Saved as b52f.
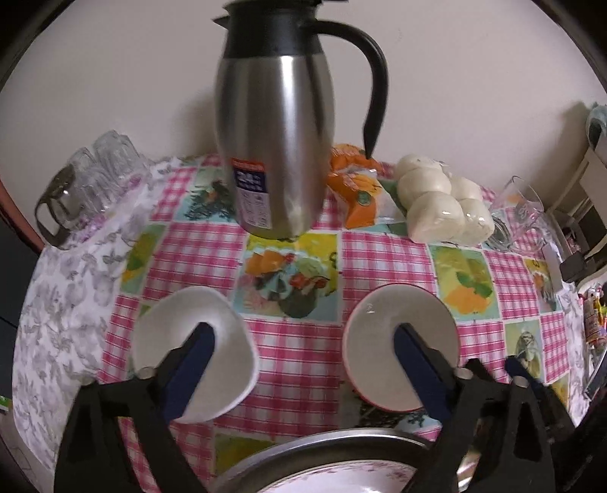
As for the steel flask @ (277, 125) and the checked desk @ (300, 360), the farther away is the checked desk.
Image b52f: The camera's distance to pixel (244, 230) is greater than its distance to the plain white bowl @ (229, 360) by thirteen centimetres.
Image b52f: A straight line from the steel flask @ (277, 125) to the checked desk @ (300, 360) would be twenty-two centimetres long.
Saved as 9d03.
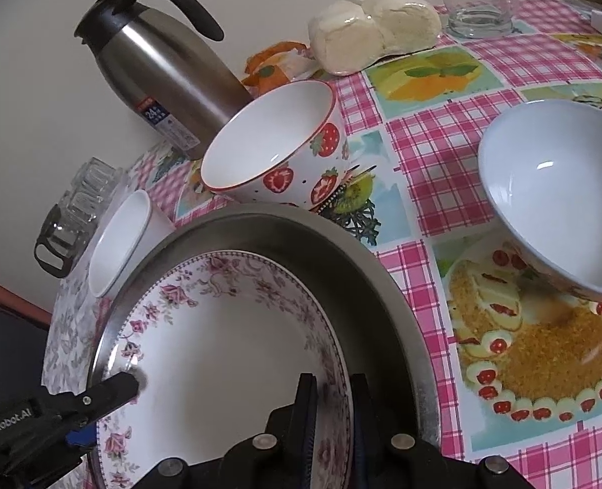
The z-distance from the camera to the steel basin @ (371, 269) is eleven centimetres.
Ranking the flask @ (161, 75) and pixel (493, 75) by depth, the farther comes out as the flask @ (161, 75).
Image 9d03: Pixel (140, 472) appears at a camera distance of thirteen centimetres.
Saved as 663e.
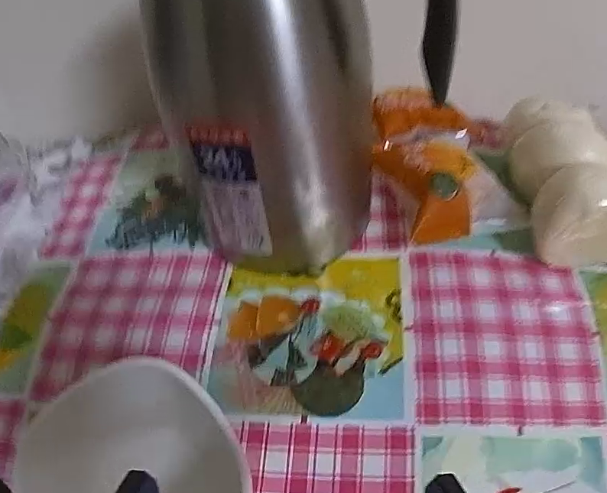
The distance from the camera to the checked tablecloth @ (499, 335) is twenty-six centimetres.
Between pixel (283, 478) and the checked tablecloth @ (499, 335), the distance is fifteen centimetres.
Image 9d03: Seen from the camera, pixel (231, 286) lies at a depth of seventeen centimetres.
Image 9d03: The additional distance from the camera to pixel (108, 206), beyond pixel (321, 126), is thirty-four centimetres.
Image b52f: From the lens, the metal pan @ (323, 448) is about thirteen centimetres away.
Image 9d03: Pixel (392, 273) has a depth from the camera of seventeen centimetres.
